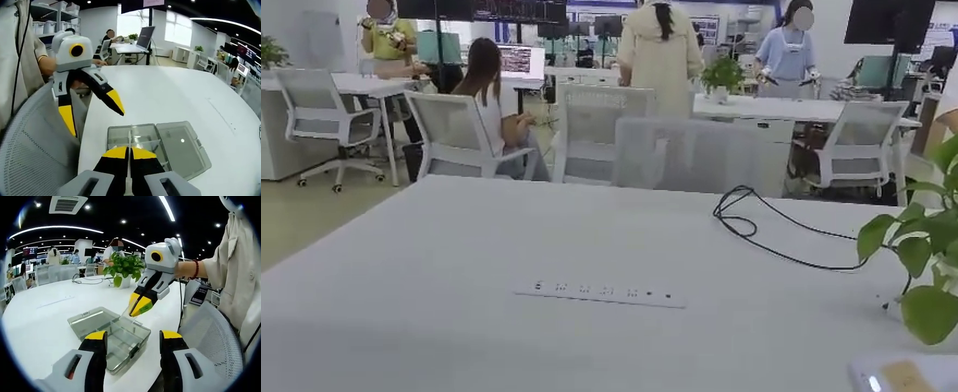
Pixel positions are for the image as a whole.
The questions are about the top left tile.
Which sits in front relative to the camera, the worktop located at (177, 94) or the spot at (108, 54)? worktop located at (177, 94)
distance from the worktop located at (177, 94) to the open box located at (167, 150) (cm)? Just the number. 31.5
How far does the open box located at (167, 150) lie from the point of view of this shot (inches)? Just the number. 7.9
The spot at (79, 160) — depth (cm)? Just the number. 19.1
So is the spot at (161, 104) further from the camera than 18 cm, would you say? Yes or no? yes
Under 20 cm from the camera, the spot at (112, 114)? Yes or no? no
